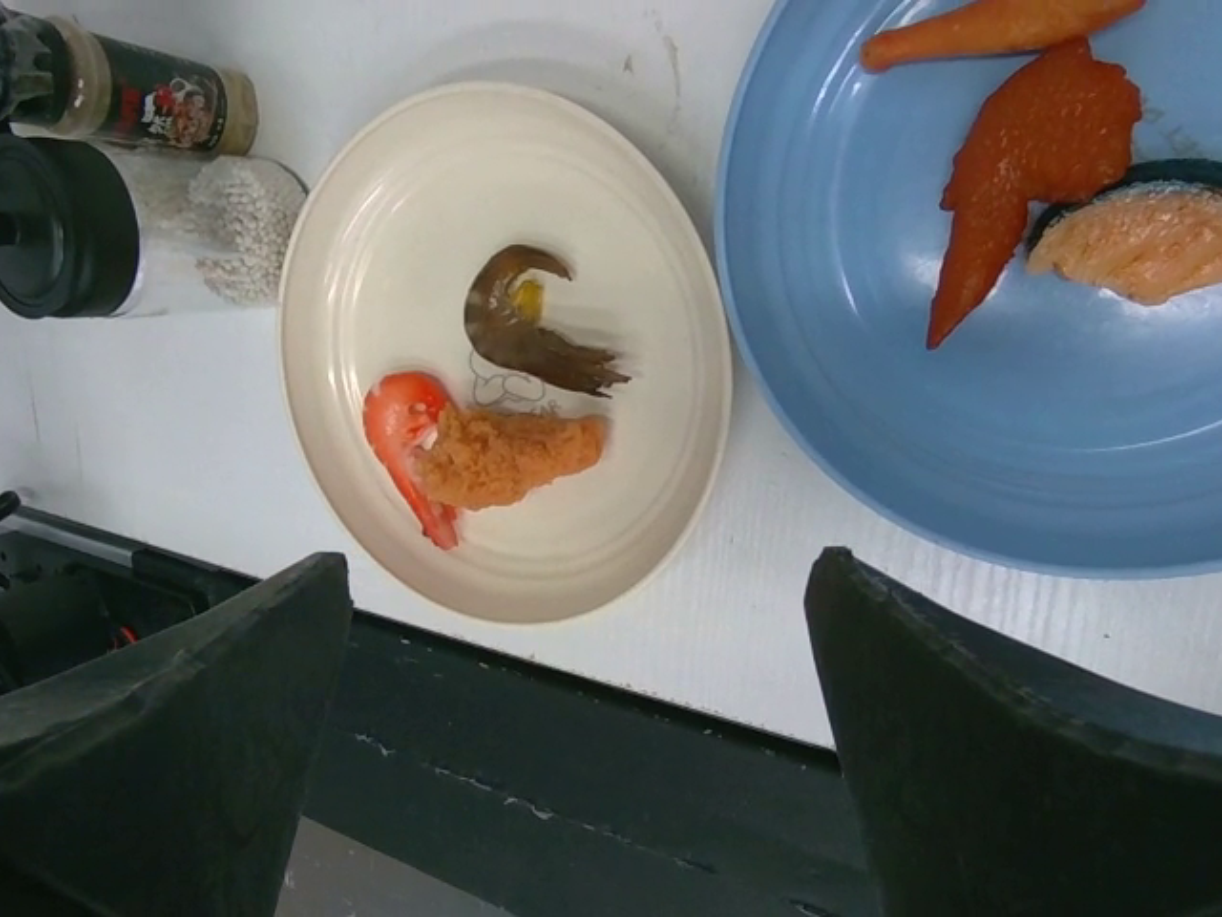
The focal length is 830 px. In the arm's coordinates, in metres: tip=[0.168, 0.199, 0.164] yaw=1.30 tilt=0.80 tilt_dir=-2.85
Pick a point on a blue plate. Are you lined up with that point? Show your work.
Blue plate: pixel (1116, 438)
Where the gripper would land if lowered vertically: (798, 427)
Error right in the image ≈ 0.092 m
Error up in the image ≈ 0.006 m
Image right, in the arm's axes = (cos(yaw), sin(yaw)) = (cos(1.30), sin(1.30)) = (0.267, 0.964)
Image up, in the arm's axes = (-sin(yaw), cos(yaw)) = (-0.964, 0.267)
Move = error right · image right + error up · image up = 0.092 · (0.267, 0.964) + 0.006 · (-0.964, 0.267) = (0.019, 0.090) m
New position = tip + move = (0.168, 0.199) + (0.019, 0.090) = (0.187, 0.289) m
Distance to move = √(0.019² + 0.090²) = 0.092 m
Lined up (within 0.02 m)? 0.092 ≥ 0.02, so no
